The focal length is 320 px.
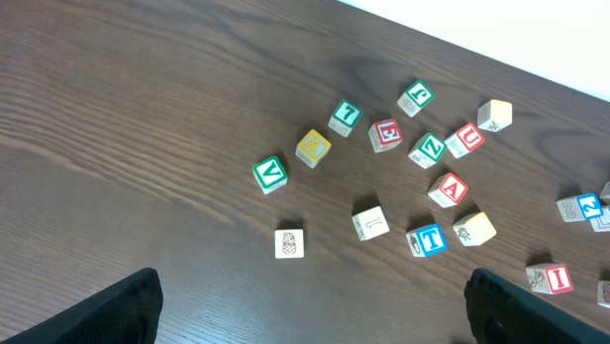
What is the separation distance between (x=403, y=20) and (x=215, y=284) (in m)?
0.438

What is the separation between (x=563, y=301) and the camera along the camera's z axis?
392 millimetres

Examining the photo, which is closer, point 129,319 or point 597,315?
point 129,319

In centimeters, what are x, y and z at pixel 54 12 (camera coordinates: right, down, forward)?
(-32.7, -20.9, 42.5)

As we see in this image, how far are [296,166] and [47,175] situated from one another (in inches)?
11.35

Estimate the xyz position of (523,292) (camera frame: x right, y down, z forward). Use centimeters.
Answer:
(5.2, 2.9, 7.5)

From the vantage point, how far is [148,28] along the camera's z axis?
0.431m

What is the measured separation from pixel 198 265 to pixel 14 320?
0.187 meters

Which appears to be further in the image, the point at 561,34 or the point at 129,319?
the point at 561,34

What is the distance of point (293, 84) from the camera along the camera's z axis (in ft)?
1.413

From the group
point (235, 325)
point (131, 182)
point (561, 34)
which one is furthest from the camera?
point (561, 34)

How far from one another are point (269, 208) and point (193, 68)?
0.688 ft

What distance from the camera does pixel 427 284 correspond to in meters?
0.381

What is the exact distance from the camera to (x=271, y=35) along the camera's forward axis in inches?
17.60

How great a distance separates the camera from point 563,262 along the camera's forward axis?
404 mm

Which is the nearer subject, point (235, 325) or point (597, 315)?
point (235, 325)

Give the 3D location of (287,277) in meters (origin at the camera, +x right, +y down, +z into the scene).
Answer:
(-0.020, 0.120, 0.369)

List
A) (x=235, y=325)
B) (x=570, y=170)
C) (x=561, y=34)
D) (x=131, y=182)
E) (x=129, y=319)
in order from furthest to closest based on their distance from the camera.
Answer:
(x=570, y=170)
(x=561, y=34)
(x=131, y=182)
(x=235, y=325)
(x=129, y=319)

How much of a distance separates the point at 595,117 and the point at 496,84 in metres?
0.159

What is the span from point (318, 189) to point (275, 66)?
177mm

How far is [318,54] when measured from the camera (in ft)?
1.464

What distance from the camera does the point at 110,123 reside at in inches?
15.52

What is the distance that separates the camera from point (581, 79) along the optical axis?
1.502 ft
